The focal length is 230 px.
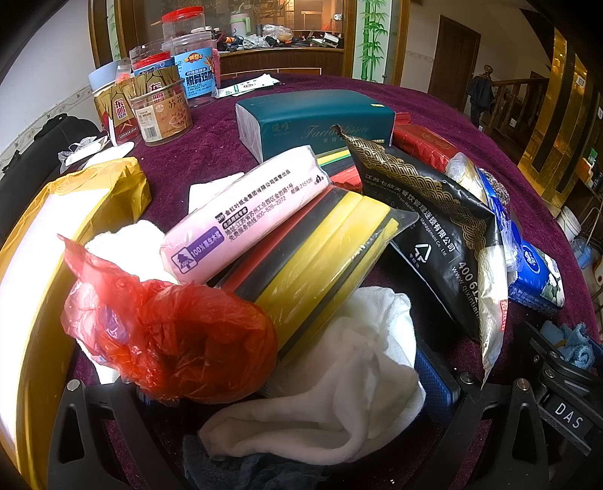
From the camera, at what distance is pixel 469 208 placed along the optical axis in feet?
0.23

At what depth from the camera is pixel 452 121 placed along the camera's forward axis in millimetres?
342

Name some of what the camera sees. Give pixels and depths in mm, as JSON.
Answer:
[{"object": "white cloth", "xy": [339, 385], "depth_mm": 61}, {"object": "yellow-and-black pack", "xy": [324, 252], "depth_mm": 80}, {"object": "red plastic bag", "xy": [170, 339], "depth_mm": 55}, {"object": "pink tissue pack", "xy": [249, 215], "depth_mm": 83}]

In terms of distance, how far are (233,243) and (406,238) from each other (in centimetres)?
8.1

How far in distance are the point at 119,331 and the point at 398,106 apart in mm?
518

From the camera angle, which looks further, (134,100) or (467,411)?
(134,100)

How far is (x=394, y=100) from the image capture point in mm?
379

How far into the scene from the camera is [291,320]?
73 mm

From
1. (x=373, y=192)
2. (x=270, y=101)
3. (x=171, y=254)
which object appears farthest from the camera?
(x=270, y=101)

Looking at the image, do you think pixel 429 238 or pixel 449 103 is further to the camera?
pixel 449 103

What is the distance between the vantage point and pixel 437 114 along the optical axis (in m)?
0.35

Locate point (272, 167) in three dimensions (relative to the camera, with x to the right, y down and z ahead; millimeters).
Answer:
(-10, -37, 86)

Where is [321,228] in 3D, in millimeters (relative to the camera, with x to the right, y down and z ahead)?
(9, -12, 84)

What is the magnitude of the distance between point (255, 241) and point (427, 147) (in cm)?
23.0

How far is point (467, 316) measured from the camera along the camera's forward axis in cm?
8.2

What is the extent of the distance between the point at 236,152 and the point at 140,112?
0.17 m

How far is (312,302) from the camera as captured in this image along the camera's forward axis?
7.4 centimetres

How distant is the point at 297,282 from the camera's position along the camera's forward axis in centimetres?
7.7
